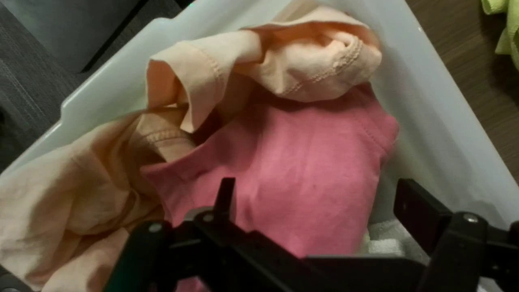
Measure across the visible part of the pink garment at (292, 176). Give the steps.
Real span: about 13.4 cm
Edge pixels: (158, 193), (380, 166)
Apparent span = sqrt((380 - 158)^2 + (193 - 166)^2) = 224 px
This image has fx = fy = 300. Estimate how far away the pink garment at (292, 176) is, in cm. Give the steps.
Distance = focal length * real span / apparent span = 300 * 13.4 / 224 = 17.9 cm
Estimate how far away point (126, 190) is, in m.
0.190
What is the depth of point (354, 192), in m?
0.162
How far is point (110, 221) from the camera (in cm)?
19.3
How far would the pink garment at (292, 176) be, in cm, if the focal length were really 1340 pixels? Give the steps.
Distance = focal length * real span / apparent span = 1340 * 13.4 / 224 = 80.2 cm
